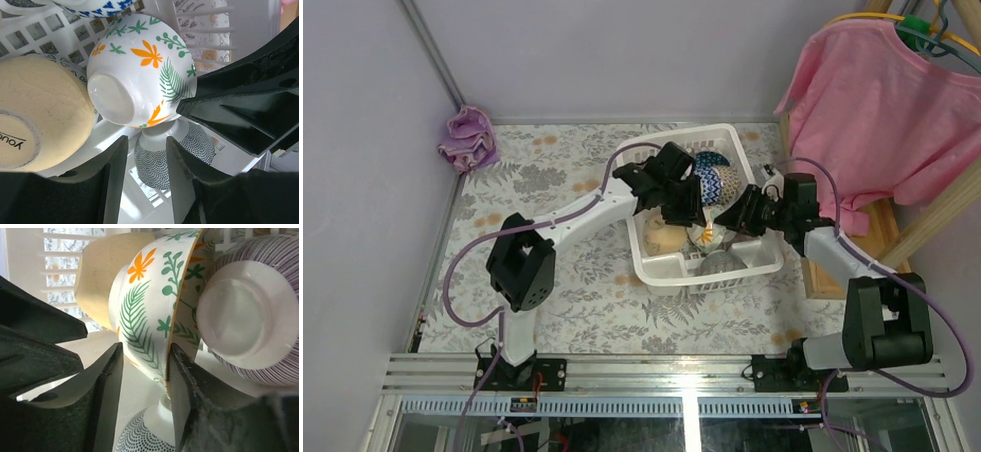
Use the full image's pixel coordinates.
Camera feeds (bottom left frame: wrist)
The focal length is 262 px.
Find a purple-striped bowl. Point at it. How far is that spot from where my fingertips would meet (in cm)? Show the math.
Where the fingertips would meet: at (145, 345), depth: about 14.9 cm
Purple-striped bowl: at (264, 316), depth: about 13.3 cm
Ahead = object depth - fingertip depth = 13.3 - 14.9 = -1.6 cm
Right of the fingertips: about 6.1 cm
Down from the fingertips: about -1.7 cm
Total distance = sqrt(ahead^2 + right^2 + down^2) = sqrt((-1.6)^2 + 6.1^2 + (-1.7)^2) = 6.5 cm
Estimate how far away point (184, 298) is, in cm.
17.4
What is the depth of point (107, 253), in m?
0.237
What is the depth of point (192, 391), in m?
0.080
